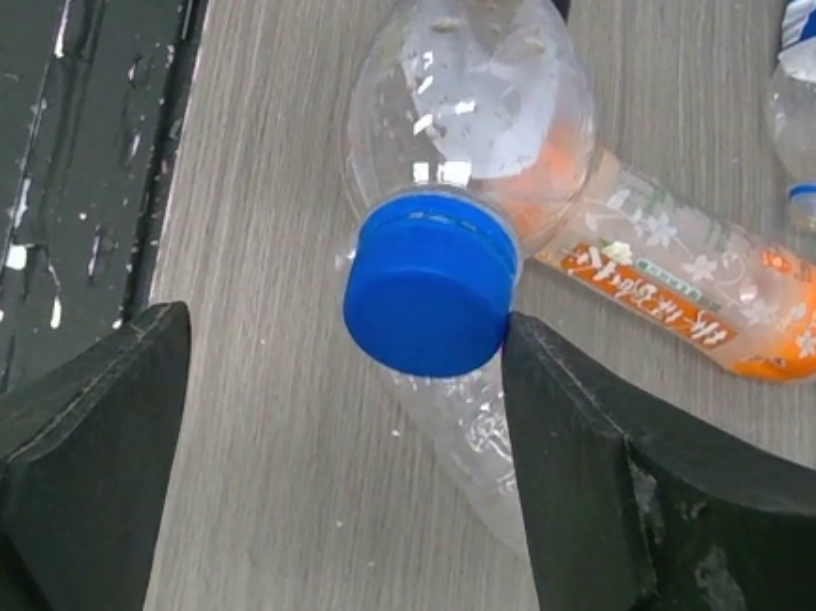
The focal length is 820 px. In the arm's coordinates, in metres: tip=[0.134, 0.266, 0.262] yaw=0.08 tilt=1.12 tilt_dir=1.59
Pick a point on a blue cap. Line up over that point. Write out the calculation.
Blue cap: at (431, 284)
Spot straight below the gripper: (339, 327)
Offset right in the image ≈ 0.015 m
Offset up in the image ≈ 0.006 m
Image right, in the arm's axes = (cos(yaw), sin(yaw)) = (cos(0.08), sin(0.08)) = (0.997, 0.080)
Image up, in the arm's axes = (-sin(yaw), cos(yaw)) = (-0.080, 0.997)
Move = offset right × image right + offset up × image up = 0.015 × (0.997, 0.080) + 0.006 × (-0.080, 0.997) = (0.014, 0.007) m
Target = tip + move = (0.134, 0.266) + (0.014, 0.007) = (0.148, 0.273) m
Length of the move = √(0.014² + 0.007²) = 0.016 m
Lined up before moving (within 0.02 m)? 0.016 < 0.02, so yes
